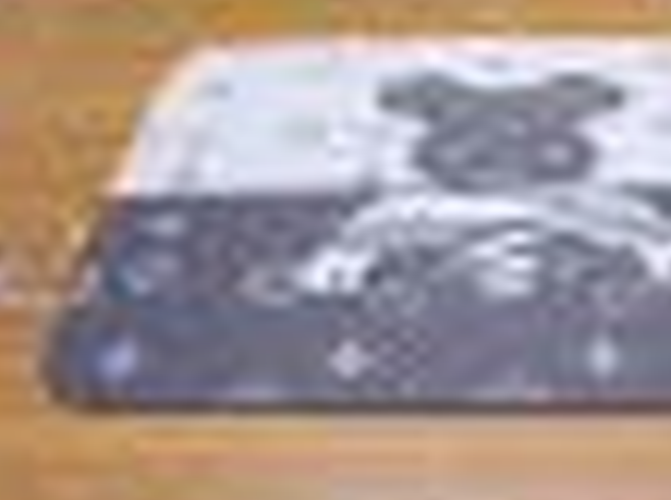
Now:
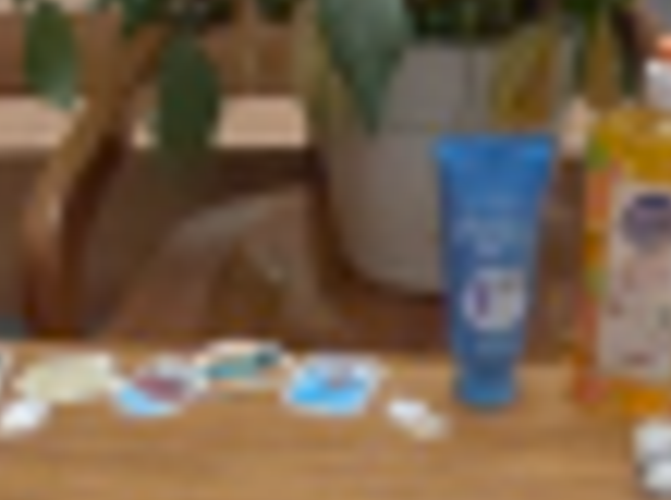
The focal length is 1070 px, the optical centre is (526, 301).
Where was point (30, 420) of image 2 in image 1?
out of view
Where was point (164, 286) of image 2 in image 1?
out of view
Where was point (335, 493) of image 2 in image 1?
out of view
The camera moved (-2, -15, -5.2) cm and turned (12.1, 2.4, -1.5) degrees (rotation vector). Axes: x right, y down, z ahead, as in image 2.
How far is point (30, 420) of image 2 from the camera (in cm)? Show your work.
Same point in image 1: out of view, so can't triangulate
Depth by eye ≈ 58.4 cm
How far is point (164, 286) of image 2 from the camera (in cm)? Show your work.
Same point in image 1: out of view, so can't triangulate
Depth by eye ≈ 113.3 cm
